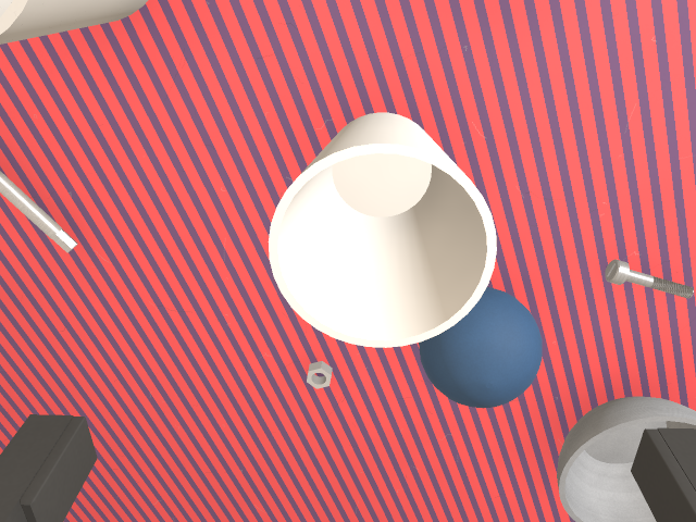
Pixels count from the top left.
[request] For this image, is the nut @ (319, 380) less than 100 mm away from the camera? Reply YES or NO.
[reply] NO
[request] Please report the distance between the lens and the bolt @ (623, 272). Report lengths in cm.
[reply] 26.5 cm.
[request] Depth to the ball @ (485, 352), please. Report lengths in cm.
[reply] 24.0 cm, roughly.
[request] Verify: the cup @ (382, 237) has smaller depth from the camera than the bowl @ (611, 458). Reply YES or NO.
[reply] YES
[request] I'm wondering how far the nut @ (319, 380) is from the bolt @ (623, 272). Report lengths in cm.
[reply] They're about 16.5 cm apart.
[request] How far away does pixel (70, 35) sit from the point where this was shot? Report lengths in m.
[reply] Its depth is about 0.240 m.
